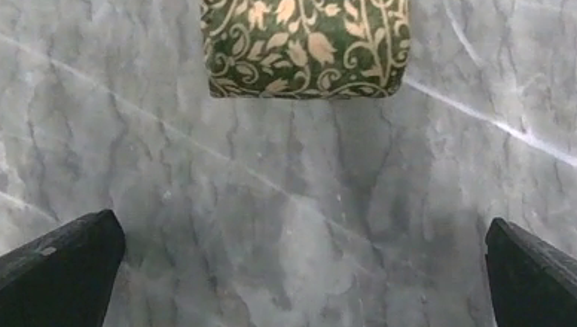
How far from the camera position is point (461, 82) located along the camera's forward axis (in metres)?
0.161

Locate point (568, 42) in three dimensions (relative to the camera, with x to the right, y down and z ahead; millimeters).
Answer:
(73, -31, 162)

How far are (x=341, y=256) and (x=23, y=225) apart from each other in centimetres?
7.8

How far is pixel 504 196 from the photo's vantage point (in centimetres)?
15.7

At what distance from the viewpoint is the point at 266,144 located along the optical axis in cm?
16.1

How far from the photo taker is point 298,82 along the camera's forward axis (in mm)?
137

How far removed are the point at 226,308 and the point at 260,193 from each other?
0.094 feet

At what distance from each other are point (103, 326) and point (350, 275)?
0.198 ft

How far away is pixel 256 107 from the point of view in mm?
162

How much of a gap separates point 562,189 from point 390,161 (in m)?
0.044

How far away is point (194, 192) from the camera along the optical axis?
160mm

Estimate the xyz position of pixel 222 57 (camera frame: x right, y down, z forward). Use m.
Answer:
(-0.014, -0.022, 0.135)

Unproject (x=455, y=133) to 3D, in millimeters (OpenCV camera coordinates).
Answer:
(42, -8, 159)

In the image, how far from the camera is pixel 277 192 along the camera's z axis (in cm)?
15.9

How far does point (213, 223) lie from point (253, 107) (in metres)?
0.031

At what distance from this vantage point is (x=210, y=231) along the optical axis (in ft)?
0.520

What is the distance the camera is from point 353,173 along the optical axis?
159 mm

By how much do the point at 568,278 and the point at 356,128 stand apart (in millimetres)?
71
